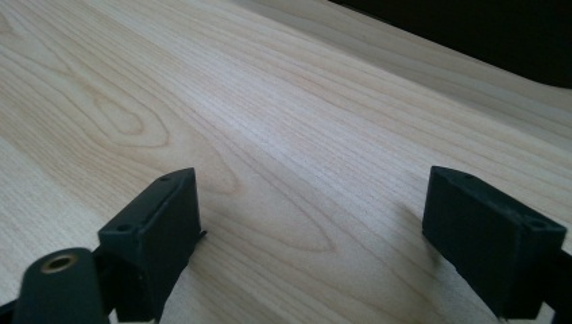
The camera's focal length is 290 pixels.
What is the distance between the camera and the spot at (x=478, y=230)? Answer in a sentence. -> The z-distance from the camera to the spot at (x=478, y=230) is 68 mm.
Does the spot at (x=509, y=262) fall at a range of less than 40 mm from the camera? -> No.
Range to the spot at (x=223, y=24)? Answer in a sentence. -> In this image, the depth of the spot at (x=223, y=24) is roughly 157 mm.
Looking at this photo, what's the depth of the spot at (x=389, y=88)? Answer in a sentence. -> In this image, the depth of the spot at (x=389, y=88) is roughly 135 mm.
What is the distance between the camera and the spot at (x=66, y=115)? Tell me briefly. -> The camera depth at the spot at (x=66, y=115) is 128 mm.
